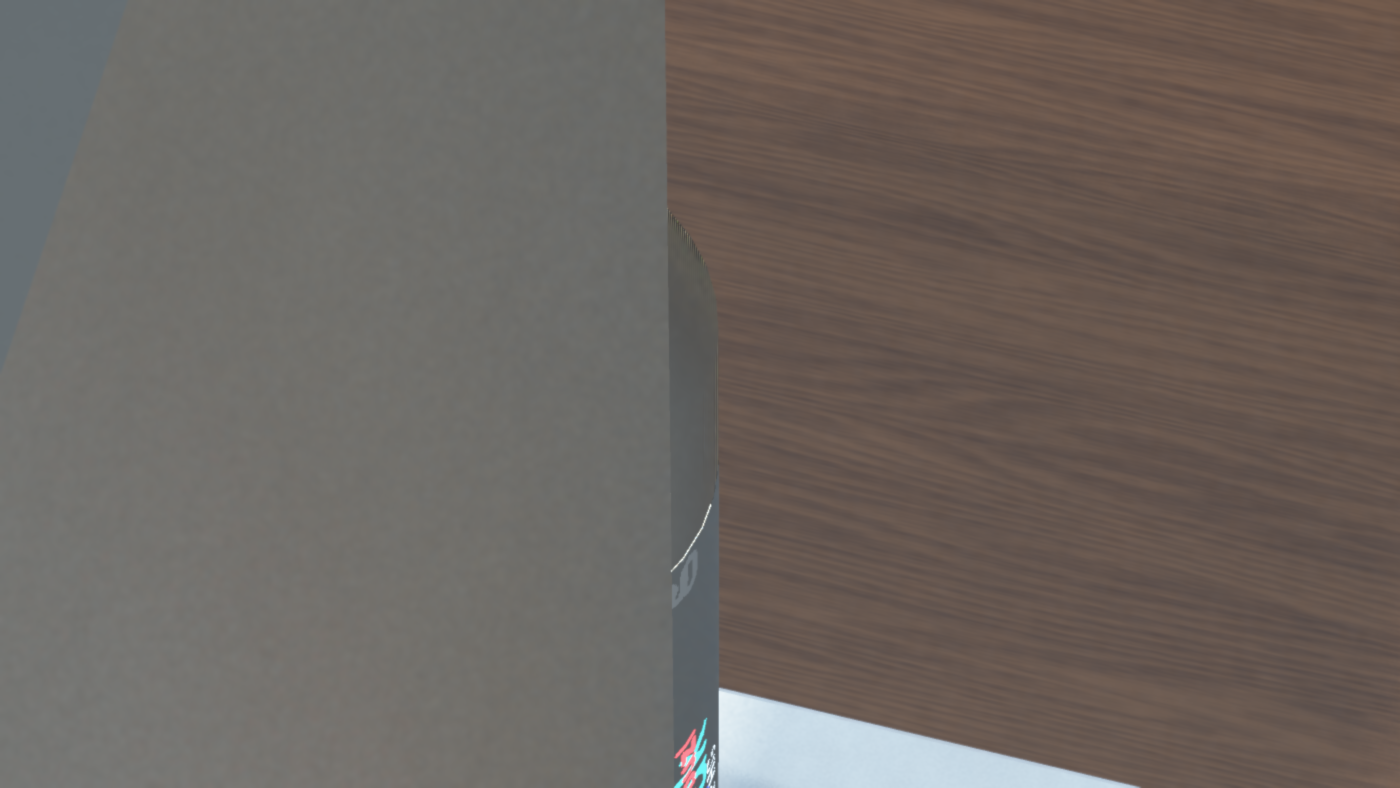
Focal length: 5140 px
The point at (4, 685) — depth?
36 cm

Need depth of the point at (682, 564) from the camera.
83 cm

Say the depth of the point at (809, 171).
190 cm

